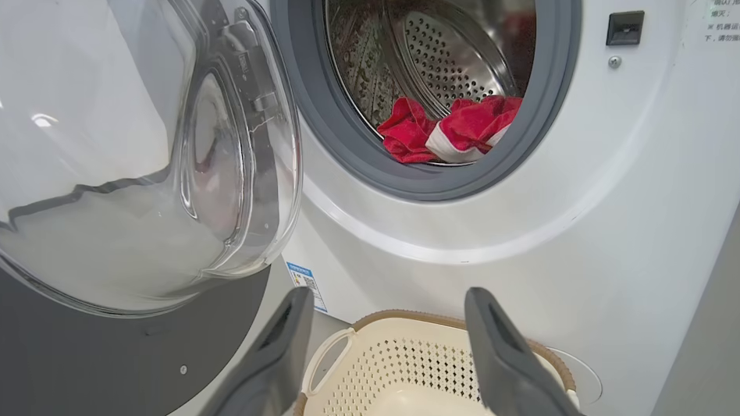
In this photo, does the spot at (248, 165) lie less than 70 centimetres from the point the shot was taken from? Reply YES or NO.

YES

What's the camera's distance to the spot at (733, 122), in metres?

I'd estimate 0.238 metres.

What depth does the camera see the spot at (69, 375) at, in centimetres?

It's about 21.4 centimetres away.

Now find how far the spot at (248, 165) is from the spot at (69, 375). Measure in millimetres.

Somewhere around 175 millimetres.

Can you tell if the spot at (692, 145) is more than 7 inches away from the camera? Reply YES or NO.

YES

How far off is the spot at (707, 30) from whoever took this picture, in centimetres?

I'd estimate 22.6 centimetres.

